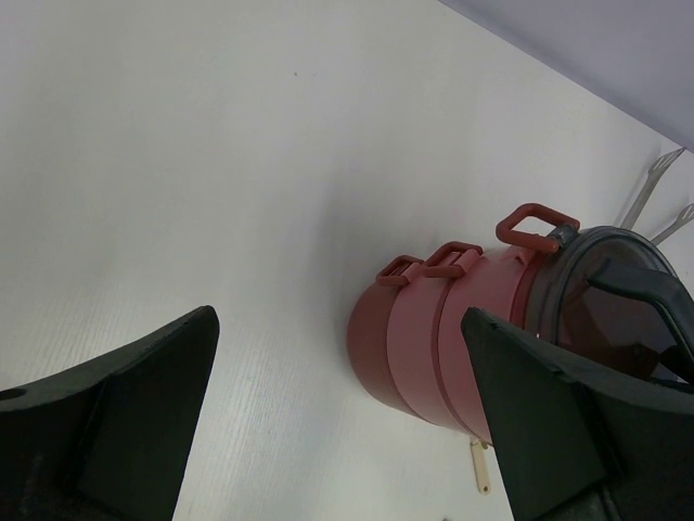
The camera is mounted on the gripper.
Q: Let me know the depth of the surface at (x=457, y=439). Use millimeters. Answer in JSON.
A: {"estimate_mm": 473}
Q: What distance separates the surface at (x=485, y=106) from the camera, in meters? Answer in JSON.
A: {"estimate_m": 0.548}
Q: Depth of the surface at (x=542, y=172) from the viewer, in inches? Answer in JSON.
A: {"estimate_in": 22.5}
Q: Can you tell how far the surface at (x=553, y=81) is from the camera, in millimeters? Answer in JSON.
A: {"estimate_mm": 602}
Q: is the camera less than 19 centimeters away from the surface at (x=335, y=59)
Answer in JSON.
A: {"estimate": false}
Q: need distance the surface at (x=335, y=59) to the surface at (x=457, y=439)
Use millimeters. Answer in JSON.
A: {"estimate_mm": 448}
